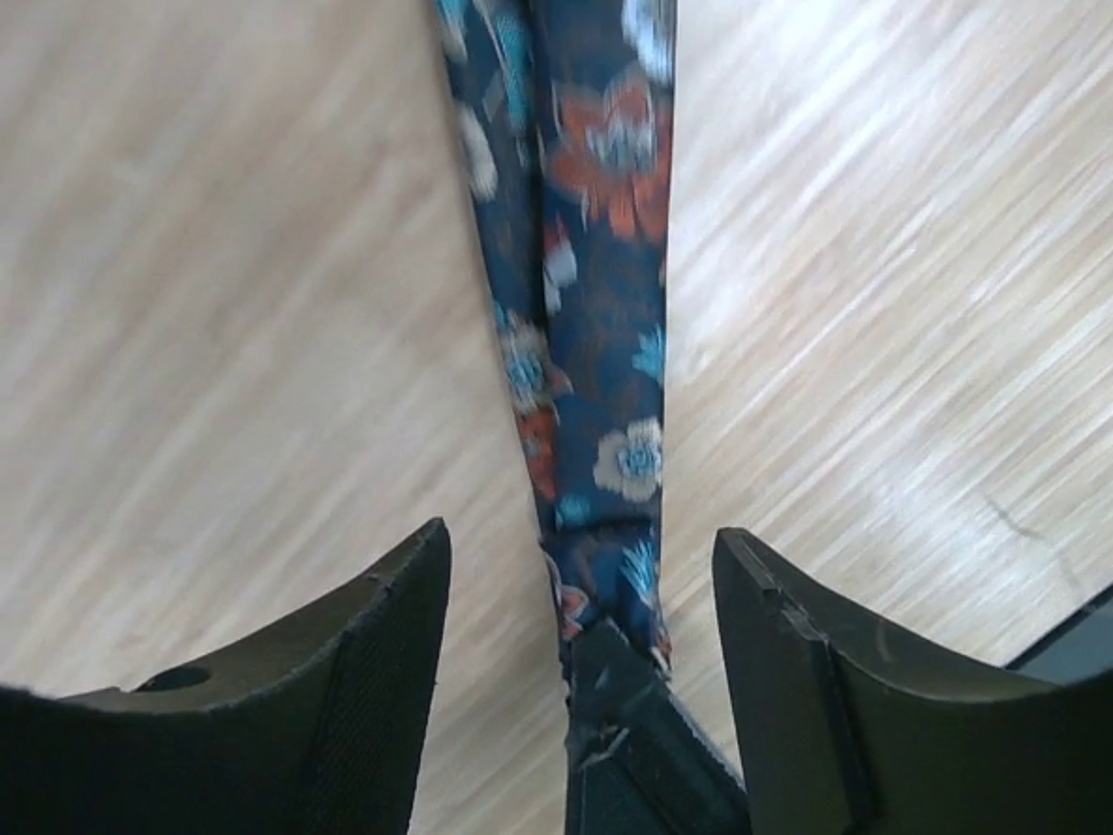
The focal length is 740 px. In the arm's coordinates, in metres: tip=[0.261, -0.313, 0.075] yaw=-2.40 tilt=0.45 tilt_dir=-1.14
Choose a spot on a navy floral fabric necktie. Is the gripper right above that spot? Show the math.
Navy floral fabric necktie: pixel (560, 64)
Going straight down, the gripper lands at: (560, 422)
Error right in the image ≈ 0.001 m
Error up in the image ≈ 0.084 m
Image right, in the arm's axes = (cos(yaw), sin(yaw)) = (cos(-2.40), sin(-2.40)) = (-0.737, -0.675)
Image up, in the arm's axes = (-sin(yaw), cos(yaw)) = (0.675, -0.737)
Move = error right · image right + error up · image up = 0.001 · (-0.737, -0.675) + 0.084 · (0.675, -0.737) = (0.056, -0.063) m
New position = tip + move = (0.261, -0.313) + (0.056, -0.063) = (0.317, -0.376) m
Distance to move = √(0.056² + (-0.063)²) = 0.084 m
Lined up (within 0.02 m)? 0.084 ≥ 0.02, so no
